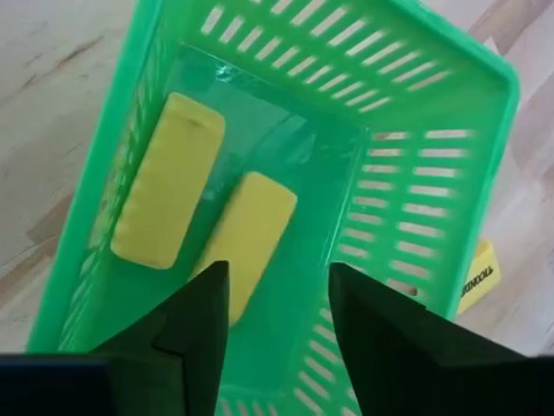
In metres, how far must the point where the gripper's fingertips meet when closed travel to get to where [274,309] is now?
0.051

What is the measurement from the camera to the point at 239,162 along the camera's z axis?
0.470ft

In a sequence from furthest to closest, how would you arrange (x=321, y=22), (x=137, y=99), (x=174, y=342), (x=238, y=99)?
1. (x=238, y=99)
2. (x=321, y=22)
3. (x=137, y=99)
4. (x=174, y=342)

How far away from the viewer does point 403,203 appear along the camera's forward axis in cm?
14.3

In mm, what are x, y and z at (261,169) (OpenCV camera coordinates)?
(-6, -15, 148)

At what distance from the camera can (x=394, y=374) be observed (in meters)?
0.071

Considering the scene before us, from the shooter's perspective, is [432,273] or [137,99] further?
[432,273]

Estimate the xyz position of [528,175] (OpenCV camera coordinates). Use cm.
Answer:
(14.2, -1.9, 22.4)

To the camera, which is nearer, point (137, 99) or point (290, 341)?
point (137, 99)

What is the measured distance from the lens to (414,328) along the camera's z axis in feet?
0.225

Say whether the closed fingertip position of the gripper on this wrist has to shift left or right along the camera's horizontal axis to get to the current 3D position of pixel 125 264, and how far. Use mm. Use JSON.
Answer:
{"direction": "left", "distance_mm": 54}

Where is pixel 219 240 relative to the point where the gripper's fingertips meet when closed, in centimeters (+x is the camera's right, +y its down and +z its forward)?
(-2.1, -0.9, 2.0)

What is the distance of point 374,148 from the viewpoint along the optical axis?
0.532 feet

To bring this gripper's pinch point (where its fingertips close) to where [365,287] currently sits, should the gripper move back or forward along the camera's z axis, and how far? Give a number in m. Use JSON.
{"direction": "back", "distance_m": 0.021}

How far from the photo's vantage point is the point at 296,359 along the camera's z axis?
160mm

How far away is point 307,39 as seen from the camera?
121 mm

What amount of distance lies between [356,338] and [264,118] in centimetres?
9.0

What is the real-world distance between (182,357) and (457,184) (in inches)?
4.25

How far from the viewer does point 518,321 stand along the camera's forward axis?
0.233m

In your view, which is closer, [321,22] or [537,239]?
[321,22]

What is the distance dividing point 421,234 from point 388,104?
0.165 ft

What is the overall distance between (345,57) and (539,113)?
6.26 inches

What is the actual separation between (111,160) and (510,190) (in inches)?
8.57

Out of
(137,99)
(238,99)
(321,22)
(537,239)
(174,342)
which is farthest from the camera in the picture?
(537,239)

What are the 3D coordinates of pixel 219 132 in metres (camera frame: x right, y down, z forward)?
(-0.020, -0.026, 0.126)

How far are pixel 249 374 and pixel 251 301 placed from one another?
32mm

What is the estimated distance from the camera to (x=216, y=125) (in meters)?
0.126
